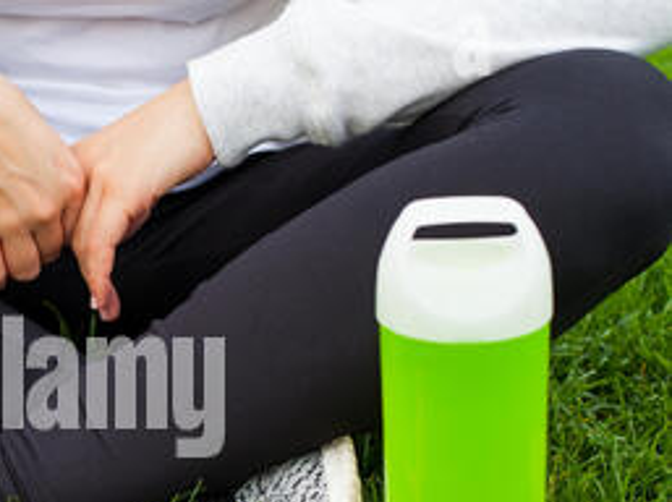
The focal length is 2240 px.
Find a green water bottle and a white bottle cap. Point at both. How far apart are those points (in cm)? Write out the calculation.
Green water bottle: at (466, 437), depth ~ 110.1 cm
White bottle cap: at (464, 273), depth ~ 108.0 cm
Offset in the image plane ~ 8.0 cm
Depth offset = 110.1 - 108.0 = 2.1 cm
Distance = sqrt(offset in the image plane**2 + depth offset**2) = sqrt(8.0**2 + 2.1**2) = 8.3 cm
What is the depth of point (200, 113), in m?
1.310
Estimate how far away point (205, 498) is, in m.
1.354
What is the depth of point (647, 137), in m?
1.263
